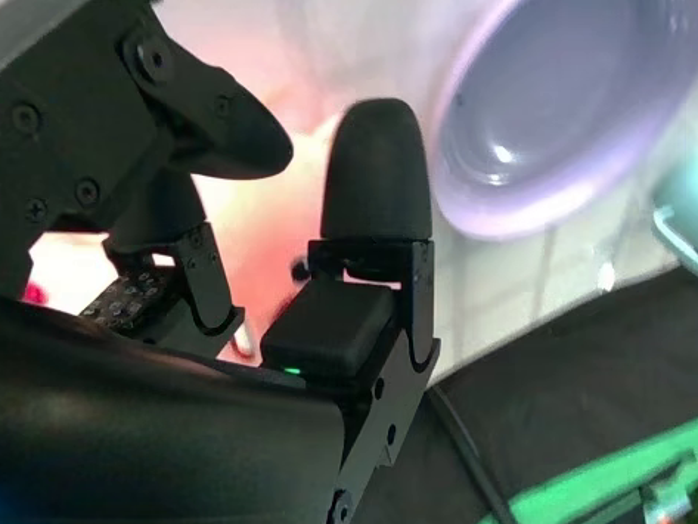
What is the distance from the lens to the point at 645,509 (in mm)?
1250

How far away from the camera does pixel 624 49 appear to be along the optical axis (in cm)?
34.4

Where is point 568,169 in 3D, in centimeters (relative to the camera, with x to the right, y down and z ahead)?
(14.8, -6.2, 38.9)

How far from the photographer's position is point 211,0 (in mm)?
228

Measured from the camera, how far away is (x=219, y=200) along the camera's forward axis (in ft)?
0.959

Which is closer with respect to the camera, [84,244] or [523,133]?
[84,244]

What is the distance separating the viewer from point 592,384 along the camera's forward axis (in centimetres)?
85.9

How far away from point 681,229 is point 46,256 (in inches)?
17.86

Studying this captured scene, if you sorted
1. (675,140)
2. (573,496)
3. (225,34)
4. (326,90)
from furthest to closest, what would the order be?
(573,496)
(675,140)
(326,90)
(225,34)

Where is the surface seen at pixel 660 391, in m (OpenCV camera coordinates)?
(0.472, 0.197, 0.865)

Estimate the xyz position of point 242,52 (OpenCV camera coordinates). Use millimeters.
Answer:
(-45, -89, 248)

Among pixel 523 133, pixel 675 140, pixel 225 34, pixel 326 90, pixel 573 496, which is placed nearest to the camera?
pixel 225 34

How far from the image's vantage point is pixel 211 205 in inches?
11.55

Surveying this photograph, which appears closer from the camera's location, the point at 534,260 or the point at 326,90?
the point at 326,90

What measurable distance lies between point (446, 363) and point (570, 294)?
14.0cm

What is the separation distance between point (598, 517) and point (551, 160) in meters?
0.971

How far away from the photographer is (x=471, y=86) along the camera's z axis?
1.025 feet

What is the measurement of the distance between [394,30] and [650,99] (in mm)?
191

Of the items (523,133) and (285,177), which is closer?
(285,177)

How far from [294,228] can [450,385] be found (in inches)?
22.56

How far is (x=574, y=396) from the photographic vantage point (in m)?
0.849

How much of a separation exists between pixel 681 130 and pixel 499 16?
0.251 meters

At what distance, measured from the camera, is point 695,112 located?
1.425ft
